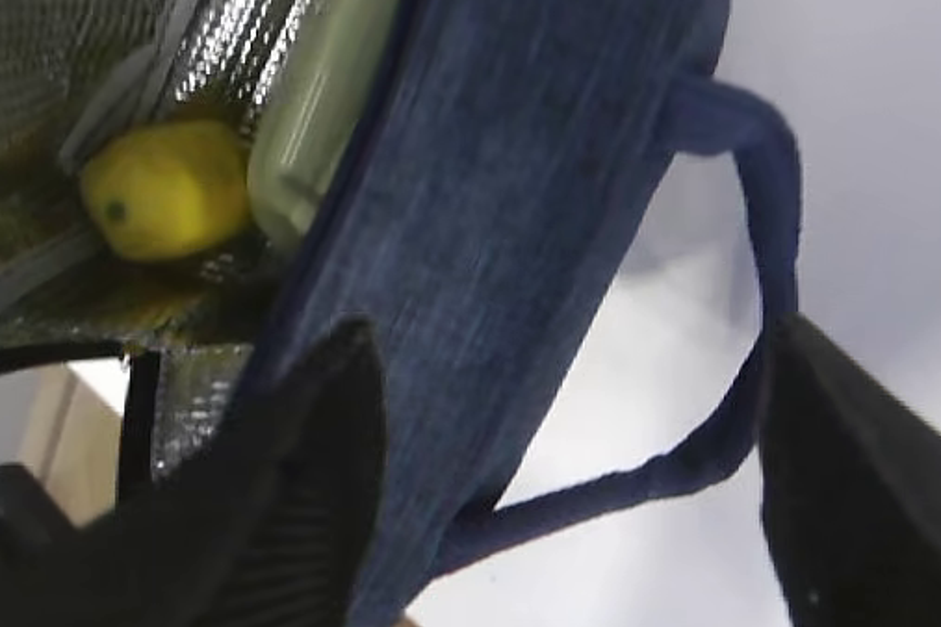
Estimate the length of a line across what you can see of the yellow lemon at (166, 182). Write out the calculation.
True span ≈ 4.4 cm
Opposite edges: (152, 125), (185, 256)
Span in the image = √((185 - 152)² + (256 - 125)²) = 135 px
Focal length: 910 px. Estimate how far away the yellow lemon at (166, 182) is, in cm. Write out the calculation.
Depth = focal length × true span / span in the image = 910 × 4.4 / 135 = 29.7 cm
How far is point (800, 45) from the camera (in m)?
0.280
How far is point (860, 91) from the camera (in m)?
0.270
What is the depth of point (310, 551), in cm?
9.0
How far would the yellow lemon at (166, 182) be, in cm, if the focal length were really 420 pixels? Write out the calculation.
Depth = focal length × true span / span in the image = 420 × 4.4 / 135 = 13.7 cm
